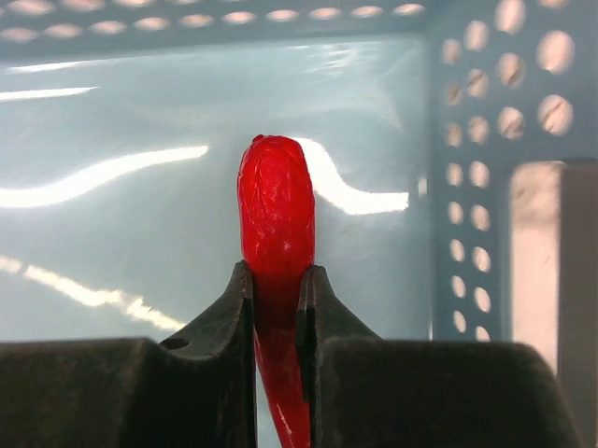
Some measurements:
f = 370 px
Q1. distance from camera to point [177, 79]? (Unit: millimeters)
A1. 146 mm.

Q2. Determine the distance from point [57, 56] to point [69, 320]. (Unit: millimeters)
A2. 108 mm.

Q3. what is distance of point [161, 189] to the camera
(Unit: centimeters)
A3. 15.2 cm.

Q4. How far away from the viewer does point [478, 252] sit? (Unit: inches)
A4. 6.3 in.

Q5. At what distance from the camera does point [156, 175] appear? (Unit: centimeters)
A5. 15.1 cm.

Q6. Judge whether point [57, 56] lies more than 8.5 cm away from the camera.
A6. Yes.

